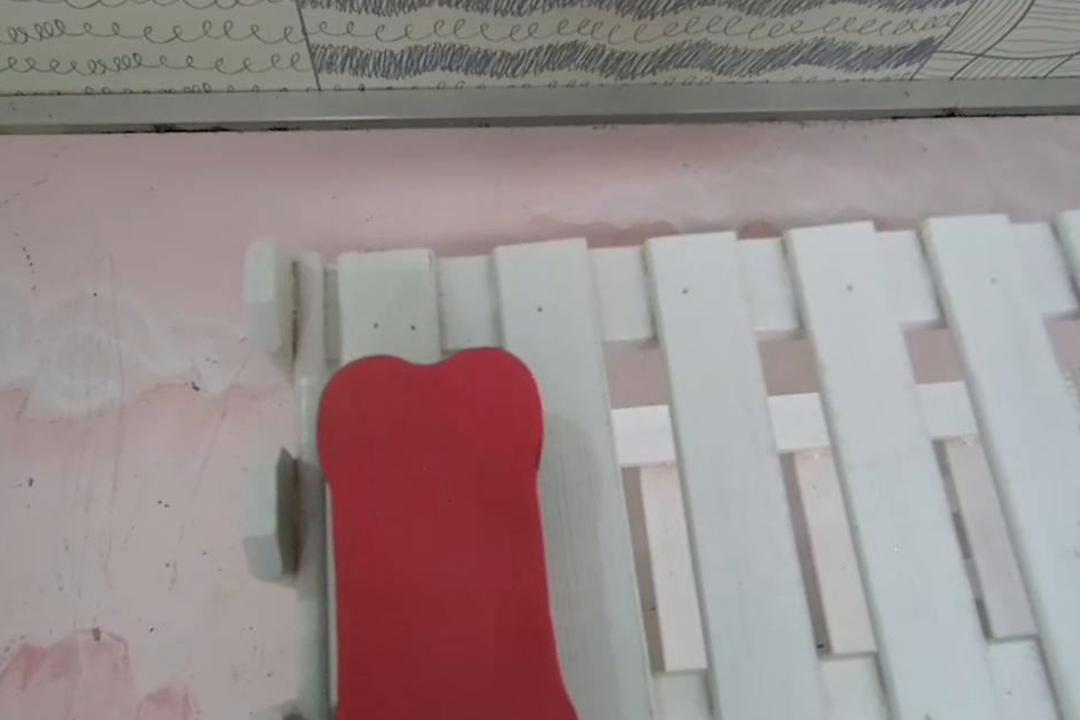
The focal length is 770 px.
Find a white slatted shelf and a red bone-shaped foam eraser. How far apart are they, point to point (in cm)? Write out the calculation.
White slatted shelf: at (1004, 444), depth ≈ 14.9 cm
Red bone-shaped foam eraser: at (435, 578), depth ≈ 11.7 cm
Offset across the image ≈ 11.0 cm
Depth offset = 14.9 − 11.7 = 3.2 cm
Total distance = √(offset across the image² + depth offset²) = √(11.0² + 3.2²) = 11.5 cm
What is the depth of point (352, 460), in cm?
12.2
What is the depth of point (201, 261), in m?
0.45
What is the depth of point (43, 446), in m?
0.42
